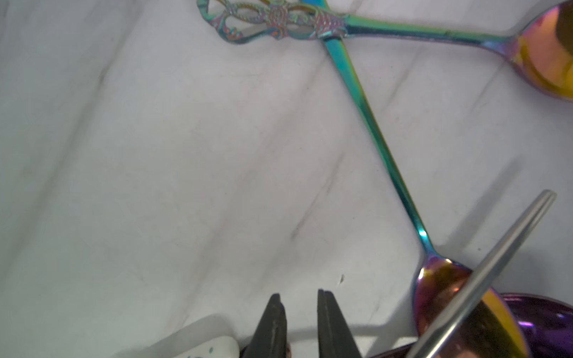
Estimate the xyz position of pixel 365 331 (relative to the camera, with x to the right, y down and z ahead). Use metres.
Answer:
(0.038, 0.067, 0.114)

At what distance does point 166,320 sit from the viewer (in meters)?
0.123

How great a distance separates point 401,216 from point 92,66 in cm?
15.7

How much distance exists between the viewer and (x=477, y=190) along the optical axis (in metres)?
0.101

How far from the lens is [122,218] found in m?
0.120

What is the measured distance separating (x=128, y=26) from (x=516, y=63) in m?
0.172

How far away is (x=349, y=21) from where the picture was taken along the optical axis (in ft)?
0.328

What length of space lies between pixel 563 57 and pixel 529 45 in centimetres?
1.5

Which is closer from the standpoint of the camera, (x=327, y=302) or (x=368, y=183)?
(x=327, y=302)

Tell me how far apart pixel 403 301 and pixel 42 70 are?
0.648 feet

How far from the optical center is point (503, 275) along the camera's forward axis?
0.343 feet

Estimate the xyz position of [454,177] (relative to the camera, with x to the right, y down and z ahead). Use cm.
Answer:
(7.4, -0.1, 10.2)

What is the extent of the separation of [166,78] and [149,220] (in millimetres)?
64

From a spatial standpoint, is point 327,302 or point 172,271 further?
point 172,271

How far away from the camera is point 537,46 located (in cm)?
9.3

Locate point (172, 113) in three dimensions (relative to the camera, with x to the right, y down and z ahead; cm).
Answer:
(-5.3, -2.9, 11.2)

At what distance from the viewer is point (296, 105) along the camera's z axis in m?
0.106

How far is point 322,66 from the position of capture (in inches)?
4.07

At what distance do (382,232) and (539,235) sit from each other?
0.068 m

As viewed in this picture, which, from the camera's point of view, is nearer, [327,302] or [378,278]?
[327,302]

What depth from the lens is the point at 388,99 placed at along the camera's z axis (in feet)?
0.333
